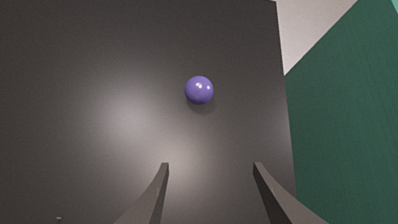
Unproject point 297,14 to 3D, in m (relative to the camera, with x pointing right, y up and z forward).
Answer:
(1.038, 1.035, 2.132)

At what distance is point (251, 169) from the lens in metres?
0.45

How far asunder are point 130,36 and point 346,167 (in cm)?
75.4

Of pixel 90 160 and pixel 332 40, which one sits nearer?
pixel 90 160

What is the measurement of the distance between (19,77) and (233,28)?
1.848 feet

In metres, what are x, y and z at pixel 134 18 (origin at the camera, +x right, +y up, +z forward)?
(-0.182, 0.261, 0.565)

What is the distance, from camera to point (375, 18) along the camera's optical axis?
620mm

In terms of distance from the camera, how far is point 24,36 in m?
0.48

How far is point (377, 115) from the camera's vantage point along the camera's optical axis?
22.32 inches

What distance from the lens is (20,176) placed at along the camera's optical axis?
0.36 m

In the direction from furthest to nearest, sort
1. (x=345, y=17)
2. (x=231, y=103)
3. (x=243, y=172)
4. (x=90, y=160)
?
(x=345, y=17)
(x=231, y=103)
(x=243, y=172)
(x=90, y=160)

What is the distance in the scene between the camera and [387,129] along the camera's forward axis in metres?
0.53

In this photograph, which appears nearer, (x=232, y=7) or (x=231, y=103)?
(x=231, y=103)

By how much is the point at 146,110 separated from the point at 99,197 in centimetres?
19.5

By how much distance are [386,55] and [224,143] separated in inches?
21.01

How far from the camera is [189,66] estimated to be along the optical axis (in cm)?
53.1

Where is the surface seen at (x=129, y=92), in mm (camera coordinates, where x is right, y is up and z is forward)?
(-163, 45, 469)

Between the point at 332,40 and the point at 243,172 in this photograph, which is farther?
the point at 332,40

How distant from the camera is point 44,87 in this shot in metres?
0.44

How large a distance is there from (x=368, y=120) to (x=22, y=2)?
1.00 meters

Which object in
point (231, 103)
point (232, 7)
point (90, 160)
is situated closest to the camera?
point (90, 160)

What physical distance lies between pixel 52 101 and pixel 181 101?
27.7 cm

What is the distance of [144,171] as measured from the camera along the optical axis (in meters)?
0.41
